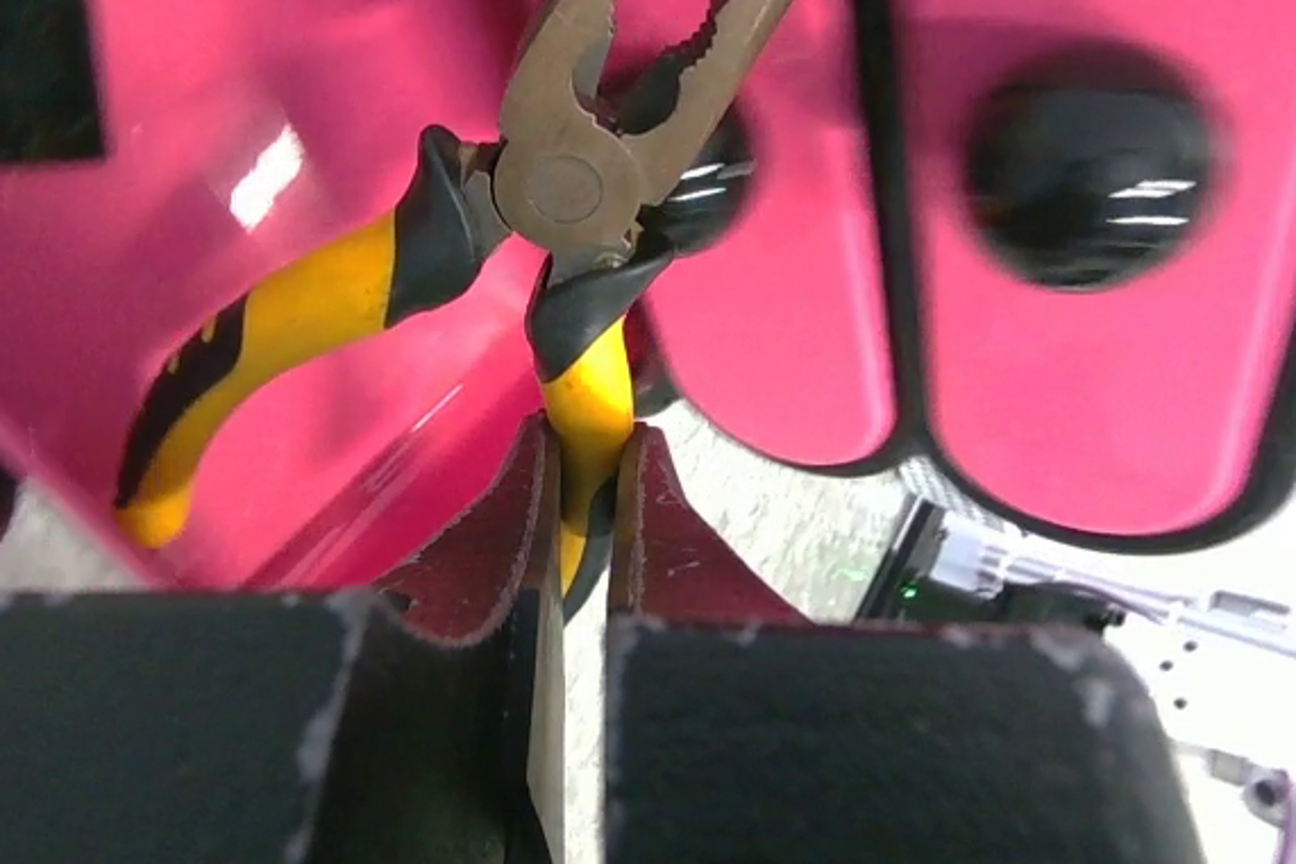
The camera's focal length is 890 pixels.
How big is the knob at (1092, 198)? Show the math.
Physical span ≈ 2.8 cm
Edges: (1092, 64), (1092, 289)
Span in the image = 289 - 64 = 225 px
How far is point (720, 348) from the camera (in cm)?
18.1
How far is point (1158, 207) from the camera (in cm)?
9.9
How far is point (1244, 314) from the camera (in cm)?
12.1
